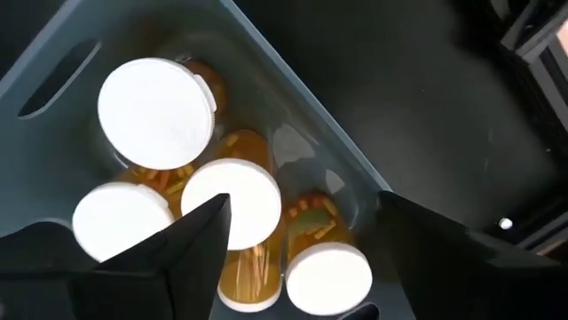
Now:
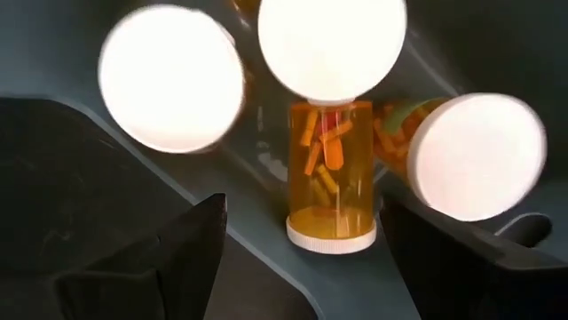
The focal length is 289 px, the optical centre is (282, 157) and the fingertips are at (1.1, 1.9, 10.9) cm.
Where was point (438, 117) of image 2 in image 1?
[307, 257]
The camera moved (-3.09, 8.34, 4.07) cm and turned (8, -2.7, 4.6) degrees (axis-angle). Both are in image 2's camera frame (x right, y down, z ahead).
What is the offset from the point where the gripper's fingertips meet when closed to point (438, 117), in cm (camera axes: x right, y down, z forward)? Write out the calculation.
In image 1: (307, 257)
Lens distortion: small
Corrected for the turn = (307, 257) rotated by (-8, 2.7, -4.6) degrees = (333, 302)
Parallax in y = 302 - 117 = 185 px
Pixels from centre = 302 - 157 = 145 px
Depth = (focal length * move down - pixels from centre * move ahead) / parallax = (289 * 8.34 - 145 * 4.07) / 185 = (2410.26 - 590.15) / 185 = 1820.11 / 185 = 9.8 cm
Right of the camera = (x - centre x) * depth / focal length = (438 - 282) * 9.8 / 289 = 5.3 cm
Down from the camera = (y - centre y) * depth / focal length = (117 - 157) * 9.8 / 289 = -1.4 cm
Offset = (right, down, depth) - fingertips = (5.3, -1.4, 9.8) - (1.1, 1.9, 10.9) = (4.2, -3.3, -1.1) cm
Between the fingers? no
